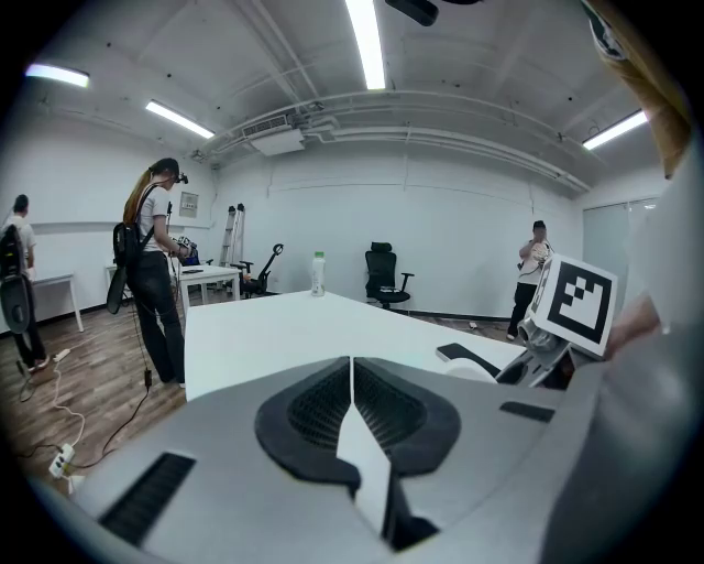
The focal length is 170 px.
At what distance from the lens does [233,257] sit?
3.129m

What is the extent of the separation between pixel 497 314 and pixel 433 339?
3.151 meters

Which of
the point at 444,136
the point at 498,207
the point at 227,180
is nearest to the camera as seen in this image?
the point at 444,136

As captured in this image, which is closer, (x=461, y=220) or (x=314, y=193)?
(x=461, y=220)

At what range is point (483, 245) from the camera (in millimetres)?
2301

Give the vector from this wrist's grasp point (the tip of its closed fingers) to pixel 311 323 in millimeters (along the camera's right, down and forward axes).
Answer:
(-121, 77, 360)

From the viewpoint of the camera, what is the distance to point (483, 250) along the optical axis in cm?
231.3

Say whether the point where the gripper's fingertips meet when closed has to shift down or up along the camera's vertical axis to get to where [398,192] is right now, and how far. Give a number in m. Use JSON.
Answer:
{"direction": "up", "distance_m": 1.479}

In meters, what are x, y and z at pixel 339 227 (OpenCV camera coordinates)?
(-0.189, -0.880, 2.769)

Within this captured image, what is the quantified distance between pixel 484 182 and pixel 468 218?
77.7cm

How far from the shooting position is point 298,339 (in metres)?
0.377

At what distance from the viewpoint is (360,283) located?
2.830 meters

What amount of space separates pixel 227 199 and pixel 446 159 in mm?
4638

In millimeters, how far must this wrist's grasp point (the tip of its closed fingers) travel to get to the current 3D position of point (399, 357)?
270

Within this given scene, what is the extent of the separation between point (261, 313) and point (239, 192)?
3985 mm

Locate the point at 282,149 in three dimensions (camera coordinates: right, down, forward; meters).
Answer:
(-1.247, -2.372, 2.457)

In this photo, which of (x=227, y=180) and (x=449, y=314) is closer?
(x=449, y=314)

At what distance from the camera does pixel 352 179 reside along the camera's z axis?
261.4cm

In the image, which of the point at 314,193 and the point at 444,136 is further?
the point at 314,193

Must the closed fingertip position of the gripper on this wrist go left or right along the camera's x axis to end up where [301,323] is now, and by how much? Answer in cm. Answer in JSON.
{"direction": "left", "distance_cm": 14.9}

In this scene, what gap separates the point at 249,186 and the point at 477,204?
4.474 m

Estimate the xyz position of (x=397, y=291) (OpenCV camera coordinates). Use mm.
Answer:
(708, 189, 2422)

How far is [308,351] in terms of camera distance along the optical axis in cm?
33.4

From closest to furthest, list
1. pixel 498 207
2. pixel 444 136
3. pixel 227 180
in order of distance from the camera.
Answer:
pixel 444 136
pixel 498 207
pixel 227 180

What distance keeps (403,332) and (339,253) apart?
246.7 cm

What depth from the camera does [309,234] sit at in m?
2.888

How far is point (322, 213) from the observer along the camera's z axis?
2.791 metres
